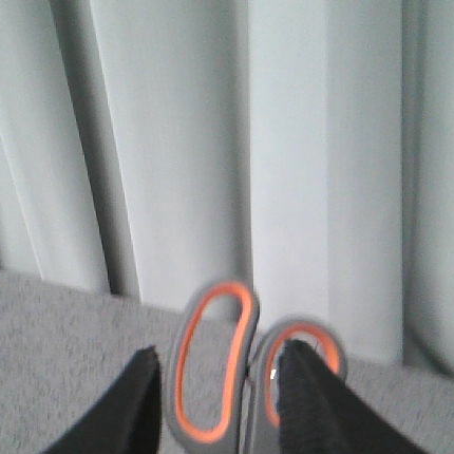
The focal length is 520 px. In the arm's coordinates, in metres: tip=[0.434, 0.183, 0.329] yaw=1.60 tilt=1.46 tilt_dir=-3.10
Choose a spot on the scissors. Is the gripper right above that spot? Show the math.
Scissors: pixel (211, 448)
Going straight down, the gripper lands: below the image
Error right in the image ≈ -0.011 m
Error up in the image ≈ 0.059 m
Image right, in the arm's axes = (cos(yaw), sin(yaw)) = (cos(1.60), sin(1.60)) = (-0.029, 1.000)
Image up, in the arm's axes = (-sin(yaw), cos(yaw)) = (-1.000, -0.029)
Move = error right · image right + error up · image up = -0.011 · (-0.029, 1.000) + 0.059 · (-1.000, -0.029) = (-0.059, -0.013) m
Goal = tip + move = (0.434, 0.183) + (-0.059, -0.013) = (0.375, 0.170) m
Distance to move = √((-0.059)² + (-0.013)²) = 0.060 m
Lined up (within 0.02 m)? 0.060 ≥ 0.02, so no
